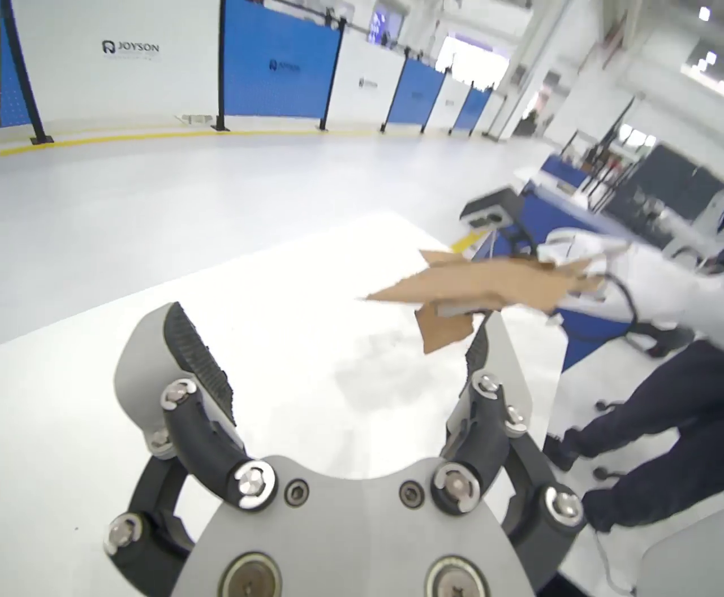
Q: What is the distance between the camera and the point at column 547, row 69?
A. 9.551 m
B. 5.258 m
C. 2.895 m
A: B
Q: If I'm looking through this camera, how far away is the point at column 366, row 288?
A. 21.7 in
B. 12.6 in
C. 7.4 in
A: A
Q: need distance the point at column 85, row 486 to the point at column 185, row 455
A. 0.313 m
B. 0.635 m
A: A
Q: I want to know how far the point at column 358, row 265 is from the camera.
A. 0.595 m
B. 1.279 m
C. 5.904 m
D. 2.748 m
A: A
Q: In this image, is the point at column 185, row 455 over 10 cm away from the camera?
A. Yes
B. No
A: B
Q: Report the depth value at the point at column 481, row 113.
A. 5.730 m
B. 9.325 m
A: A
